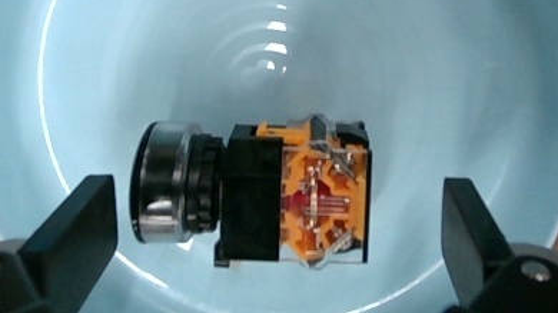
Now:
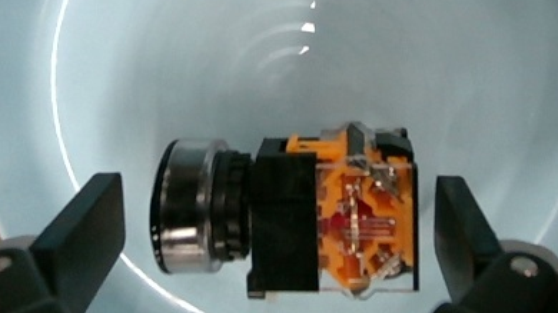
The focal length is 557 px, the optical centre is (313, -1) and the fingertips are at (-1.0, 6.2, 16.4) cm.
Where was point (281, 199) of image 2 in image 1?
[250, 177]
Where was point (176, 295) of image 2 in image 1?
[145, 268]
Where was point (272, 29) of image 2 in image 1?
[248, 26]
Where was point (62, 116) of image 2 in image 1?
[47, 96]
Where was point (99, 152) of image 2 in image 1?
[82, 131]
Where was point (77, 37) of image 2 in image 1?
[67, 25]
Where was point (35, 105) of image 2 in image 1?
[23, 85]
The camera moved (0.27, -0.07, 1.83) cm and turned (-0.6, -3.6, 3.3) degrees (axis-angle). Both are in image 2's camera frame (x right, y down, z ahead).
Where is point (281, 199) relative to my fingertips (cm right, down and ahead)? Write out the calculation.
Same point in image 1: (250, 177)
Lens distortion: small
Corrected for the turn = (250, 177) rotated by (0.6, 3.6, -3.3) degrees = (295, 172)
Shift in y = 172 − 199 = -27 px
Pixels from centre = 172 − (-1) = 173 px
Depth = (focal length × move down − pixels from centre × move ahead) ÷ shift = (557 × (-0.07) − 173 × 1.83) ÷ (-27) = (-38.99 − 316.59) ÷ (-27) = -355.58 ÷ (-27) = 13.2 cm
Right of the camera = (x − centre x) × depth ÷ focal length = (281 − 313) × 13.2 ÷ 557 = -0.8 cm
Down from the camera = (y − centre y) × depth ÷ focal length = (199 − (-1)) × 13.2 ÷ 557 = 4.7 cm
Offset = (right, down, depth) − fingertips = (-0.8, 4.7, 13.2) − (-1.0, 6.2, 16.4) = (0.2, -1.5, -3.2) cm
Between the fingers? maybe
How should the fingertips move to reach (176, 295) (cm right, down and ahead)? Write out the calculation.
Same point in image 1: (145, 268)
Lens distortion: small
Corrected for the turn = (145, 268) rotated by (0.6, 3.6, -3.3) degrees = (198, 265)
Shift in y = 265 − 295 = -30 px
Pixels from centre = 265 − (-1) = 266 px
Depth = (focal length × move down − pixels from centre × move ahead) ÷ shift = (557 × (-0.07) − 266 × 1.83) ÷ (-30) = (-38.99 − 486.78) ÷ (-30) = -525.77 ÷ (-30) = 17.5 cm
Right of the camera = (x − centre x) × depth ÷ focal length = (176 − 313) × 17.5 ÷ 557 = -4.3 cm
Down from the camera = (y − centre y) × depth ÷ focal length = (295 − (-1)) × 17.5 ÷ 557 = 9.3 cm
Offset = (right, down, depth) − fingertips = (-4.3, 9.3, 17.5) − (-1.0, 6.2, 16.4) = (-3.3, 3.1, 1.1) cm
Between the fingers? no
